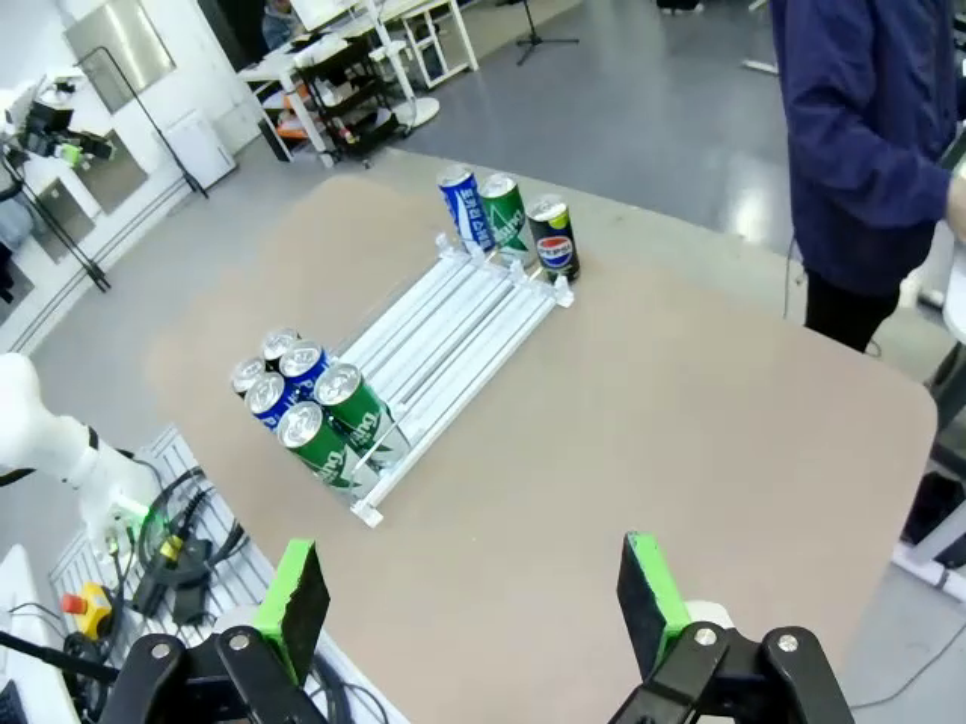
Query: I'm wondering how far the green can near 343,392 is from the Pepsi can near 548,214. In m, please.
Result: approx. 0.322 meters
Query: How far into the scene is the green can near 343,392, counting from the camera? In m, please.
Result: approx. 0.522 meters
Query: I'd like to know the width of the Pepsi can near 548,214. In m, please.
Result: approx. 0.048 meters
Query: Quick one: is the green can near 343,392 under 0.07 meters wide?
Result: yes
